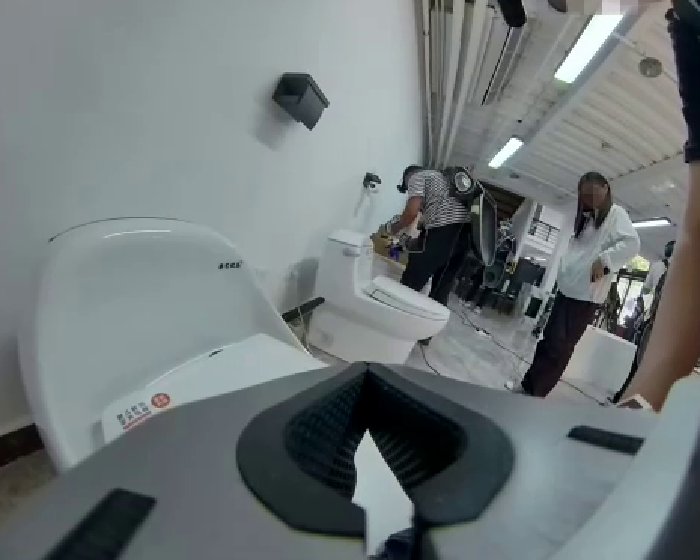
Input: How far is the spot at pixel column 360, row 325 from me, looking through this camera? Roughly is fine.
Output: around 118 cm
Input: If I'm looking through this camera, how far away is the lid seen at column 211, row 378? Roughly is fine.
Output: around 27 cm
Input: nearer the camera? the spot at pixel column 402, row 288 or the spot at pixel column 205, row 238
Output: the spot at pixel column 205, row 238
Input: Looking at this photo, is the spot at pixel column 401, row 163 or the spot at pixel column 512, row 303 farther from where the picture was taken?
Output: the spot at pixel column 512, row 303
